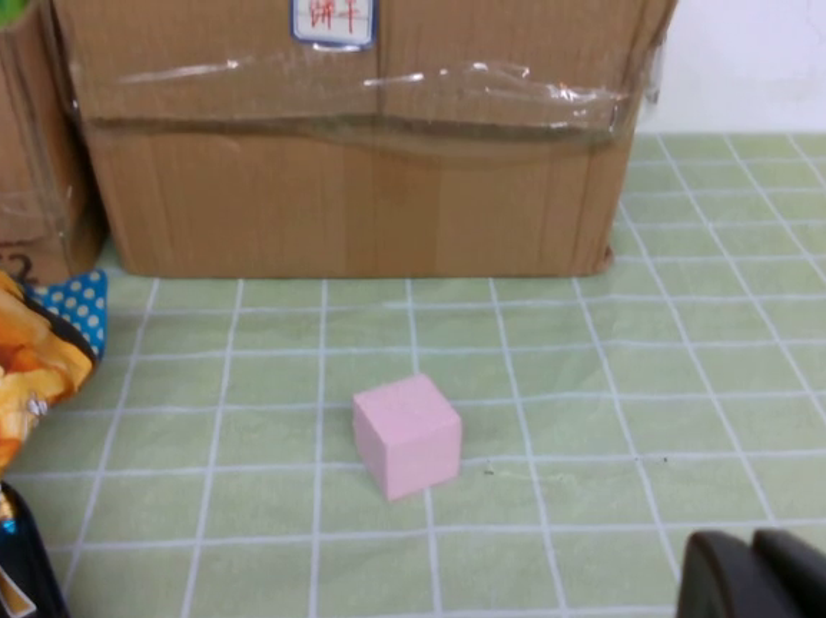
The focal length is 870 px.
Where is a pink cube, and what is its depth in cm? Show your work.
Location: (405, 434)
Opposite edges: (392, 383), (426, 486)
Apparent span = sqrt((426 - 392)^2 + (486 - 383)^2) = 108 px
Real span: about 4.8 cm
Distance = focal length * real span / apparent span = 870 * 4.8 / 108 = 38.7 cm
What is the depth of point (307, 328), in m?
0.477
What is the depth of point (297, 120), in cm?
43.5
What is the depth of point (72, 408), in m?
0.424
